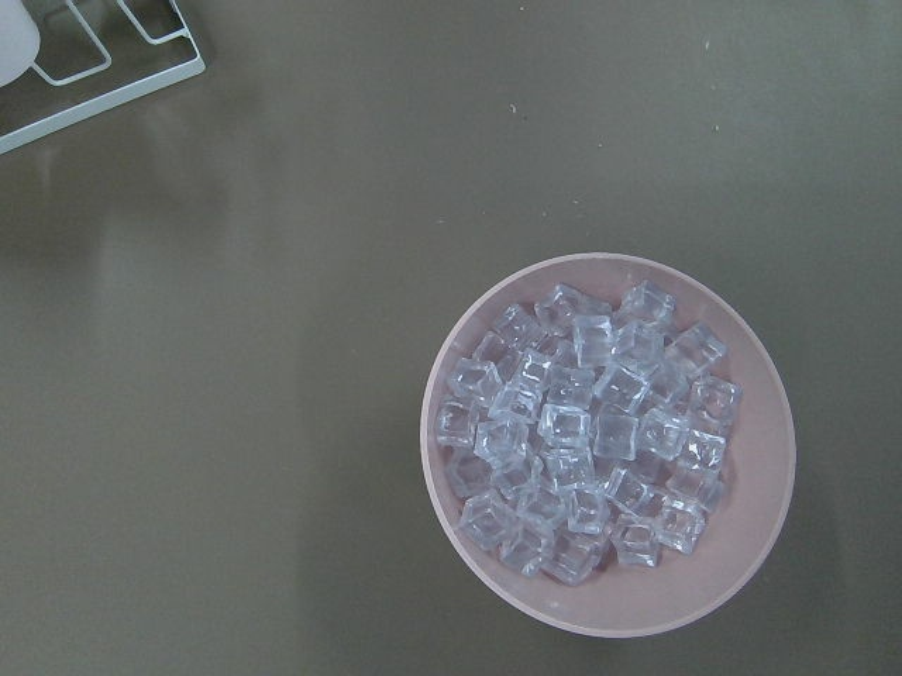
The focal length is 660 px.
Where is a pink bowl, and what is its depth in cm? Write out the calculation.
Position in the image: (622, 602)
Edges: (470, 307), (745, 582)
Size in pixels = sqrt((745 - 470)**2 + (582 - 307)**2) = 389 px
Physical size ~ 19.7 cm
Depth = focal length * physical size / size in pixels = 660 * 19.7 / 389 = 33.4 cm
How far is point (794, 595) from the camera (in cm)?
42.5
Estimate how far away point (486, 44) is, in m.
0.497
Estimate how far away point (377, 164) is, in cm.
47.0
